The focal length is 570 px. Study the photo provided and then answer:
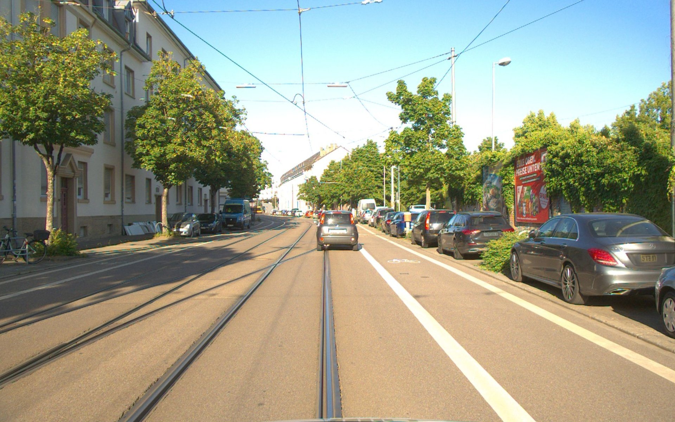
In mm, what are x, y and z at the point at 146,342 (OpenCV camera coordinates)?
(-2348, 1534, 6783)

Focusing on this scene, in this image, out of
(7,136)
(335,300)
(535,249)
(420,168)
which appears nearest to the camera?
(335,300)

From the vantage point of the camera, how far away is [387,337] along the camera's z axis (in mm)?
6918

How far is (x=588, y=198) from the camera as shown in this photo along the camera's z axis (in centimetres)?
1687

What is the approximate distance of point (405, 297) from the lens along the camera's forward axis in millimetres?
10087

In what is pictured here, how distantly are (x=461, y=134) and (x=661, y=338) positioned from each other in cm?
2311

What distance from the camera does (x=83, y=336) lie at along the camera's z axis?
23.9 feet

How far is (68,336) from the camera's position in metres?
7.17

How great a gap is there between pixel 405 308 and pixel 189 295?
417cm

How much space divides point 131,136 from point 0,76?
14.0 meters

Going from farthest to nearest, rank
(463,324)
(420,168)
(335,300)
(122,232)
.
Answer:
(122,232), (420,168), (335,300), (463,324)

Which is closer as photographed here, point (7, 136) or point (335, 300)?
point (335, 300)

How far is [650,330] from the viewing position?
7.27m

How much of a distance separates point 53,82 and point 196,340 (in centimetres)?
1729

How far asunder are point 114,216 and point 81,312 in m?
24.7

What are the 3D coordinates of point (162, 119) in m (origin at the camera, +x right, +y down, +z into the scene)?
(-9.82, -4.58, 30.89)

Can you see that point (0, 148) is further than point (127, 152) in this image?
No

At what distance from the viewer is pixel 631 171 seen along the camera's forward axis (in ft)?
46.5

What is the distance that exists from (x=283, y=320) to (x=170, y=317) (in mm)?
1727

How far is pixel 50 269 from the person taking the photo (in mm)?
16544

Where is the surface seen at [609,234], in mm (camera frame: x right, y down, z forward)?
(4239, 405, 9036)

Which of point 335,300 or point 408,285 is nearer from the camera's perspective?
point 335,300

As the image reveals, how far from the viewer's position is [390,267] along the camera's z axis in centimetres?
1537
